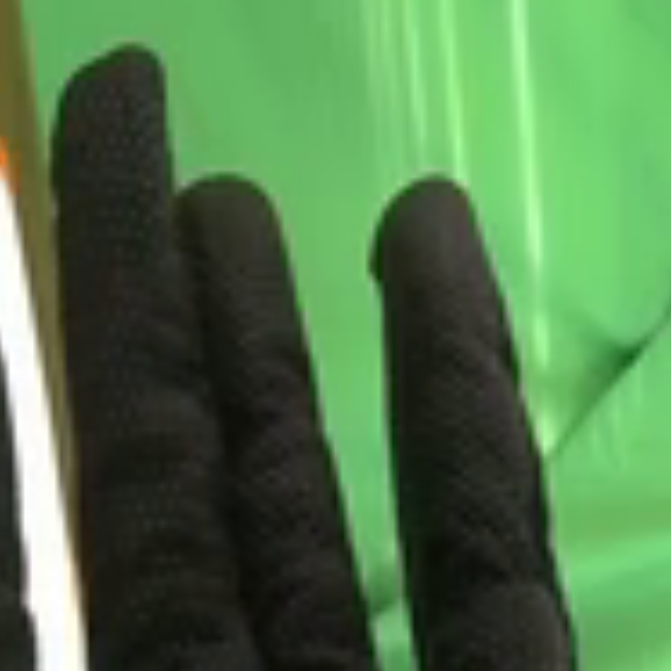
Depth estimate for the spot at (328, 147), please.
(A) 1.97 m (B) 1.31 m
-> (B) 1.31 m
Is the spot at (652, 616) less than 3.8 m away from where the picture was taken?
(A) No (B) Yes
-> (B) Yes
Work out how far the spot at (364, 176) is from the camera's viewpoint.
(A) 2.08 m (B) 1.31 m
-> (B) 1.31 m
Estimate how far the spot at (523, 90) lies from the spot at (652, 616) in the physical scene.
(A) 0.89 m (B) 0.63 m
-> (B) 0.63 m
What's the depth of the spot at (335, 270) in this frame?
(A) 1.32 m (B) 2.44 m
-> (A) 1.32 m
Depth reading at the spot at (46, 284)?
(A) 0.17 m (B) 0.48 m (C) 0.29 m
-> (B) 0.48 m
